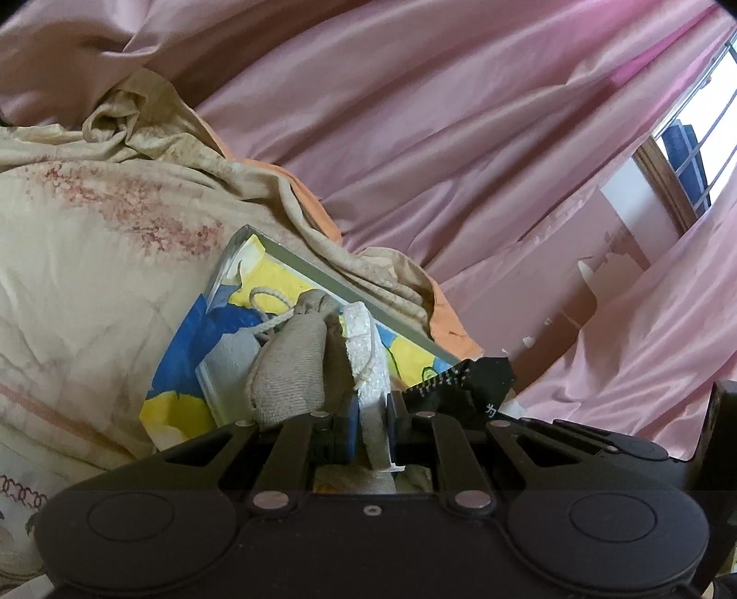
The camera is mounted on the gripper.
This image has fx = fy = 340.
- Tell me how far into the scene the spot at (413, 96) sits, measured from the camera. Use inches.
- 16in or so.
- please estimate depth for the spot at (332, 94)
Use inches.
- Its depth is about 13in.
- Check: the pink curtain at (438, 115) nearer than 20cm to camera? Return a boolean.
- False
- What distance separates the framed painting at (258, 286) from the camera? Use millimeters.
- About 299mm from the camera.
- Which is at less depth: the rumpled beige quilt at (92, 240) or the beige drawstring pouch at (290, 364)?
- The beige drawstring pouch, it seems.
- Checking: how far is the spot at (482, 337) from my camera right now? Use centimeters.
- 65cm, roughly.
